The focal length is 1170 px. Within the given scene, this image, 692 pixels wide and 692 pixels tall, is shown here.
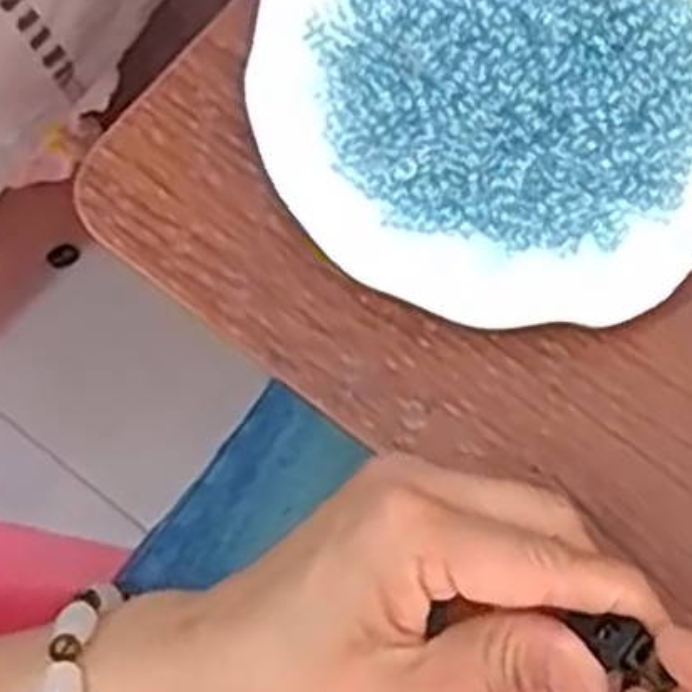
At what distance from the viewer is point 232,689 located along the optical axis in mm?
305

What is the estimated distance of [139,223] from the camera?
1.428ft

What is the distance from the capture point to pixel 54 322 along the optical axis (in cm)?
98.2

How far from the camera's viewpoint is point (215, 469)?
535 millimetres

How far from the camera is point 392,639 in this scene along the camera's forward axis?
307mm

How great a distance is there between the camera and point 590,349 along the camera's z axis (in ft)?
1.337

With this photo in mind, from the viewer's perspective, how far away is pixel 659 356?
402 mm

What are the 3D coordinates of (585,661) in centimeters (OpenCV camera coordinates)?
(6.2, 8.1, 29.9)

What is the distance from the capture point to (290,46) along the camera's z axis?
419 millimetres

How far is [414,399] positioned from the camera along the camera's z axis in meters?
0.415

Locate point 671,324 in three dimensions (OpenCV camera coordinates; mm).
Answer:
(115, -8, 402)

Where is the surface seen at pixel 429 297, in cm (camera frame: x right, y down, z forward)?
(2.9, -1.7, 39.6)
